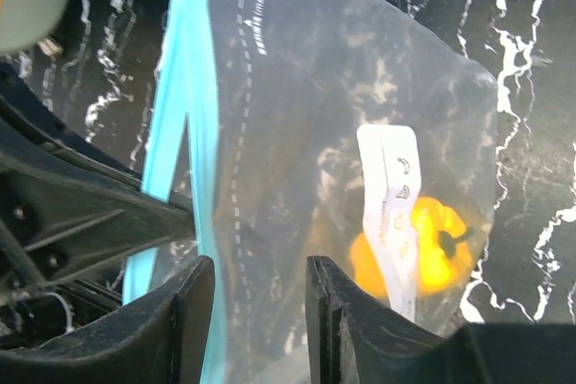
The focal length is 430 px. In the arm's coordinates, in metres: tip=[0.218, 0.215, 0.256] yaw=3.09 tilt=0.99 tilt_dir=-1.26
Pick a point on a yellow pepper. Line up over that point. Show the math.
Yellow pepper: pixel (453, 259)
Going straight down, the gripper lands at: (403, 238)
Error right in the image ≈ 0.043 m
Error up in the image ≈ -0.014 m
Image right, in the arm's axes = (cos(yaw), sin(yaw)) = (cos(3.09), sin(3.09)) = (-0.999, 0.052)
Image up, in the arm's axes = (-sin(yaw), cos(yaw)) = (-0.052, -0.999)
Move = error right × image right + error up × image up = 0.043 × (-0.999, 0.052) + (-0.014) × (-0.052, -0.999) = (-0.042, 0.016) m
Target = tip + move = (0.218, 0.215) + (-0.042, 0.016) = (0.176, 0.231) m
Distance to move = √((-0.042)² + 0.016²) = 0.045 m
Lined up to begin with (within 0.02 m)? 0.045 ≥ 0.02, so no
